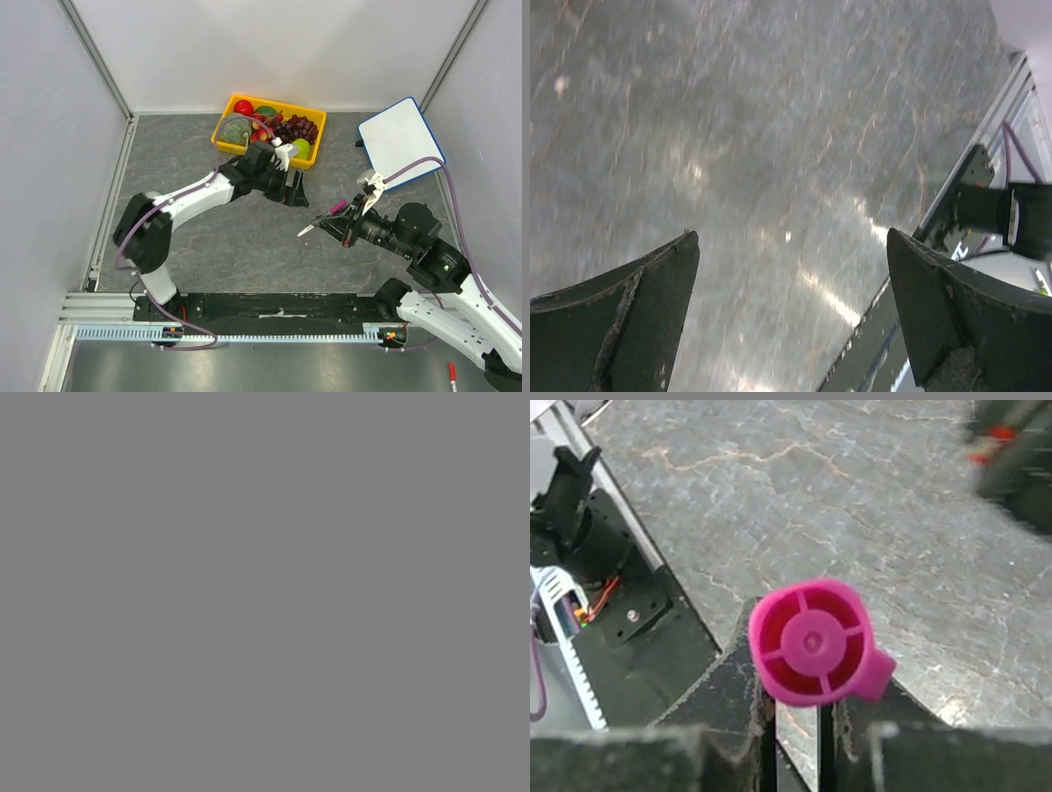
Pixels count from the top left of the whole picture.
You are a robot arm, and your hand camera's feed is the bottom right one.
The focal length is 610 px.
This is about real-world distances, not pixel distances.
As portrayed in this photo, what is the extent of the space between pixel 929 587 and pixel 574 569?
1.056ft

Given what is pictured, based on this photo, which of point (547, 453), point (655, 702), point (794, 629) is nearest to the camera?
point (794, 629)

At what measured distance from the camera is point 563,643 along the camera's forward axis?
0.600 meters

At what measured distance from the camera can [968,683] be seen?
425mm

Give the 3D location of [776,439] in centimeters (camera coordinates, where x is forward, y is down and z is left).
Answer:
(60.0, -15.7, 1.5)

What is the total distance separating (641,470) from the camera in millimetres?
666

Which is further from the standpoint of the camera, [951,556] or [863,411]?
[863,411]

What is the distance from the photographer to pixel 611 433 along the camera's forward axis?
71.9cm

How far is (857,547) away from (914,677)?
124 millimetres

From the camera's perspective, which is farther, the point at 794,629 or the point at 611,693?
the point at 611,693

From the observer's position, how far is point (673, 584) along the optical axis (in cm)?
57.6

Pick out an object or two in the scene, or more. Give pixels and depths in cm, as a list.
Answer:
- magenta marker (812, 644): 9.0 cm

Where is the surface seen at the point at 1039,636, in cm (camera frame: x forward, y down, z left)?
(41.7, 2.8, -17.1)

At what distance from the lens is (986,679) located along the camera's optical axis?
42.1 centimetres

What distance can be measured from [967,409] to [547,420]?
0.550m

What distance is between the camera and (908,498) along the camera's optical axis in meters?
0.508

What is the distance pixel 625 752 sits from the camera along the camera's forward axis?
0.118 ft
